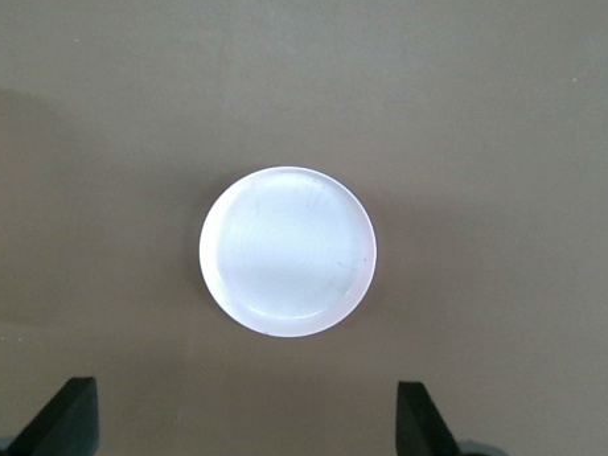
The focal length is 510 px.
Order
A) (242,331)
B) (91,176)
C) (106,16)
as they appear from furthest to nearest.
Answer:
(242,331)
(91,176)
(106,16)

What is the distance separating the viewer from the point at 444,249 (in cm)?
55.7

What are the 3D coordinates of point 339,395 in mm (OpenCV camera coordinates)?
(40, 192, 596)

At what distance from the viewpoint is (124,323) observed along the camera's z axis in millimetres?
573

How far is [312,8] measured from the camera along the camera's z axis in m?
0.50

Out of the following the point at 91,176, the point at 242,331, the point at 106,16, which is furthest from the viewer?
the point at 242,331

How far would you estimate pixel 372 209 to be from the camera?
54.6cm

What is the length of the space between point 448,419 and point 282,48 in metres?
0.46

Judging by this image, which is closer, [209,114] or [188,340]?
[209,114]

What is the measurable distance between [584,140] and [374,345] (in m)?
0.31

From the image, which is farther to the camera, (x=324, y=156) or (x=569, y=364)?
(x=569, y=364)

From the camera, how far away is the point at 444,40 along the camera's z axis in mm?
508

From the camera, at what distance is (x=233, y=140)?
52.8 cm

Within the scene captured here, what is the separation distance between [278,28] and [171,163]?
0.580 ft

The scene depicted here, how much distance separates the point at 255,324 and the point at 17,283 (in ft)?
0.89

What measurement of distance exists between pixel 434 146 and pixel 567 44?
0.16 m

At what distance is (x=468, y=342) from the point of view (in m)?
0.58

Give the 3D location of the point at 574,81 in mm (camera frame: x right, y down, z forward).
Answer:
(274, -149, 519)

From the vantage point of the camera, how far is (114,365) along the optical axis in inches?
23.02

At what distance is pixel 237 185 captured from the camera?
52.2 cm

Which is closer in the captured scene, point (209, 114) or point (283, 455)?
point (209, 114)

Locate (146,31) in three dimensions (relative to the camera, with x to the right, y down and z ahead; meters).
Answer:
(-0.159, -0.199, 0.502)

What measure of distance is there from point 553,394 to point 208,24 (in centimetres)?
55.6
